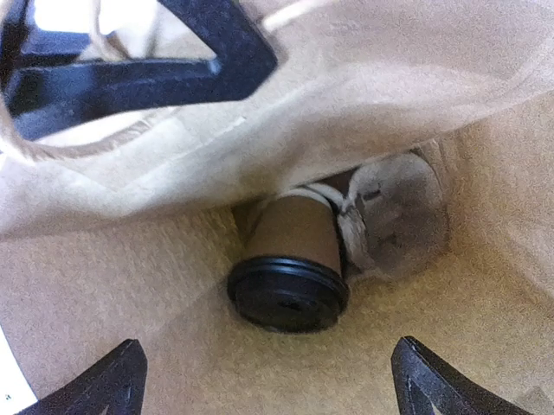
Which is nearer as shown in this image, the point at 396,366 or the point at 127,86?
the point at 127,86

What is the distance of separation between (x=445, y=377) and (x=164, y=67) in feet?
0.339

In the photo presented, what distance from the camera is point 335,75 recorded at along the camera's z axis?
0.078 metres

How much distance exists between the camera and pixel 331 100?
9.0 cm

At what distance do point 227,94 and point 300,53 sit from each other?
0.021 meters

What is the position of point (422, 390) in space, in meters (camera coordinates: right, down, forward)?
(0.047, 0.056, 0.071)

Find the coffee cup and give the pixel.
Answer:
(293, 233)

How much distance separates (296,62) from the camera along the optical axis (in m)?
0.070

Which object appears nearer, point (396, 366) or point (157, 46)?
point (157, 46)

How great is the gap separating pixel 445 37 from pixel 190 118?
0.247ft

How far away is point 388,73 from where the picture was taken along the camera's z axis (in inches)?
3.06

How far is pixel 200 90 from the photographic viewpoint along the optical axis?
6.2 centimetres

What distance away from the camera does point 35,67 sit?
44 millimetres

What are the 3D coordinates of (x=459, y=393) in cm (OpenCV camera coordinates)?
(4.7, 4.6, 5.4)

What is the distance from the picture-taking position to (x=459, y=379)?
0.060 m

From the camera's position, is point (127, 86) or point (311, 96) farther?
point (311, 96)

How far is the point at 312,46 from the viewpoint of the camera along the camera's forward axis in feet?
0.216

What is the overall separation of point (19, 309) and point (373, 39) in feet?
0.436
